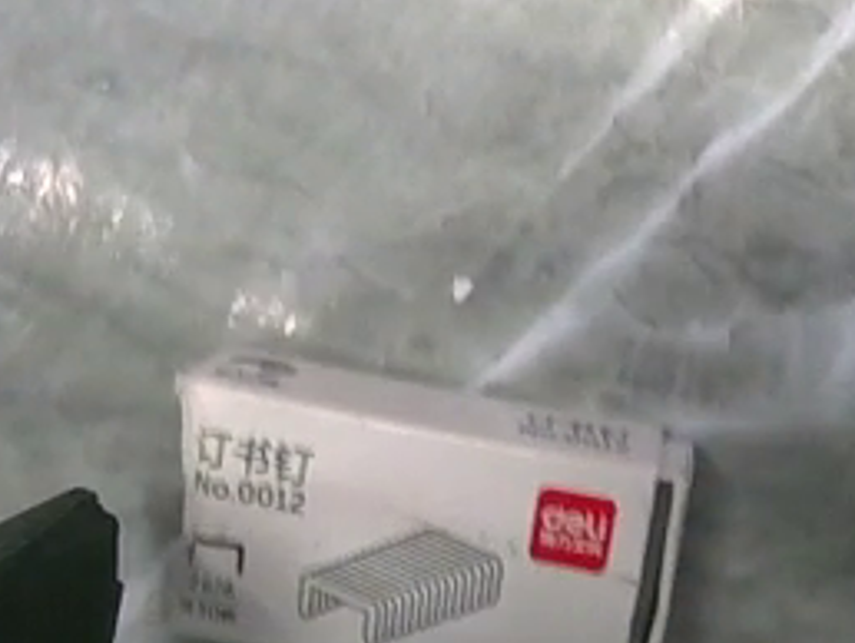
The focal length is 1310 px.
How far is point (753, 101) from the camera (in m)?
0.145
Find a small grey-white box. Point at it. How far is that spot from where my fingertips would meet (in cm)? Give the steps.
Where the fingertips would meet: at (484, 523), depth ≈ 14.9 cm
Small grey-white box: at (429, 538), depth ≈ 14.1 cm
Ahead = object depth - fingertip depth = 14.1 - 14.9 = -0.8 cm
Right of the fingertips ≈ -0.6 cm
Down from the fingertips ≈ 0.1 cm
Total distance = √(ahead² + right² + down²) = √((-0.8)² + (-0.6)² + 0.1²) = 1.0 cm
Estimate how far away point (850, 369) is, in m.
0.149
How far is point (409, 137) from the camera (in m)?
0.151
